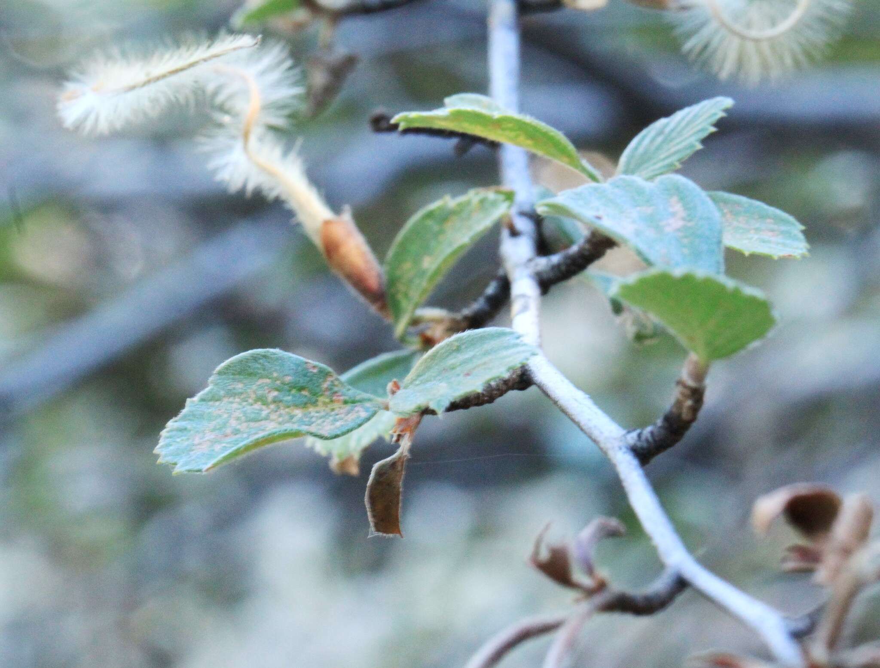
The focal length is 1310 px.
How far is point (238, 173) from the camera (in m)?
0.14
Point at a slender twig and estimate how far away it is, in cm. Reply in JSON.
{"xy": [460, 136], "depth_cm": 14.6}
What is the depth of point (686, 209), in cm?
10.4
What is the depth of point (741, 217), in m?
0.12
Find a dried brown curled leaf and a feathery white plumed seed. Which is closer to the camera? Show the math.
Dried brown curled leaf: pixel (390, 481), depth ≈ 10.9 cm
Feathery white plumed seed: pixel (235, 106), depth ≈ 14.3 cm
Compare the depths: 10.9 < 14.3
Closer to the camera: dried brown curled leaf
